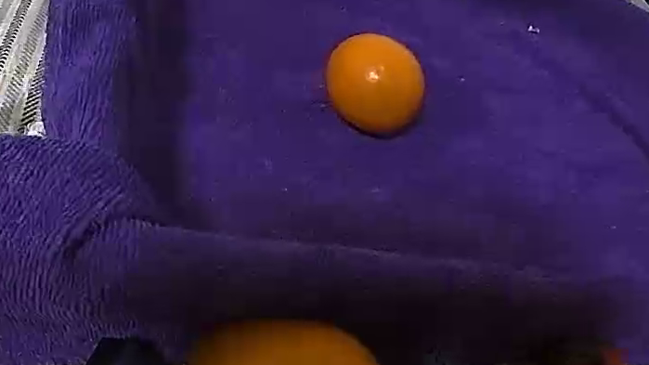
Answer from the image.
The width across the small round orange at column 377, row 85 works out to 3 centimeters.
The distance separating the purple towel at column 196, row 186 and the small round orange at column 377, row 85 is roughly 6 centimeters.
